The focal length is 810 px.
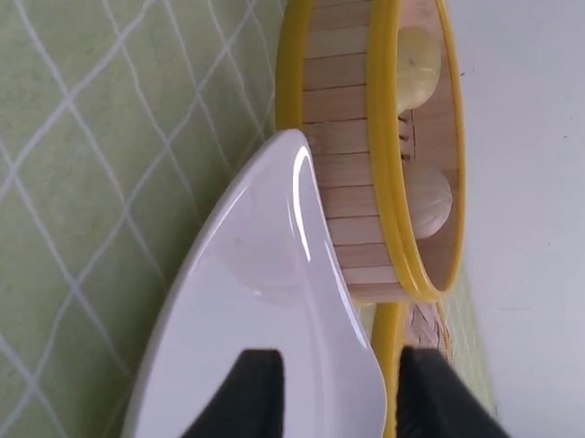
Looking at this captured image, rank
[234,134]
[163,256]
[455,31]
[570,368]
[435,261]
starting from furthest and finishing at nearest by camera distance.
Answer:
[570,368] > [455,31] > [435,261] > [234,134] > [163,256]

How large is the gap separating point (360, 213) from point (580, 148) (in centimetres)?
51.3

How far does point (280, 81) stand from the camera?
0.425 m

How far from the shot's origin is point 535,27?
2.628 ft

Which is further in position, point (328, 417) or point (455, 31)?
point (455, 31)

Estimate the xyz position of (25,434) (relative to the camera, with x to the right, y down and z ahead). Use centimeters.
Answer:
(-7.3, 5.9, 22.7)

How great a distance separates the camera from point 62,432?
24.2 centimetres

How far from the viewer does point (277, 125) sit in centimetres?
42.0

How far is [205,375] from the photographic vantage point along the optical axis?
1.044 ft

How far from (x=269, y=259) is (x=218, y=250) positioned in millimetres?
60

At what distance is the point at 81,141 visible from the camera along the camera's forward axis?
0.256 meters

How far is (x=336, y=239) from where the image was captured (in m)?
0.457

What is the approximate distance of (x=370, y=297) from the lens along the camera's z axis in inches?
19.29

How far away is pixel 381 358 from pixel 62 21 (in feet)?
1.244

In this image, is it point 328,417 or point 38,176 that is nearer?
point 38,176

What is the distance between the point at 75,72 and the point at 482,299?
33.32 inches

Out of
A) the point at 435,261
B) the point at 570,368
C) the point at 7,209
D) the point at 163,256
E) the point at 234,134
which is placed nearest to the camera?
the point at 7,209

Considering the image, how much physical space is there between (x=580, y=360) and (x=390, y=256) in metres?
0.693

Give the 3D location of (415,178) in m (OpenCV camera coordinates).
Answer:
(0.084, -0.028, 0.549)

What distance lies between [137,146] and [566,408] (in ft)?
3.174

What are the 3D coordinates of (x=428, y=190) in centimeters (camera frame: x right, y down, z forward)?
(9.1, -1.9, 54.3)

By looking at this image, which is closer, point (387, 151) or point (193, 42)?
point (193, 42)

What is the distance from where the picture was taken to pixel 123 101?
11.05 inches
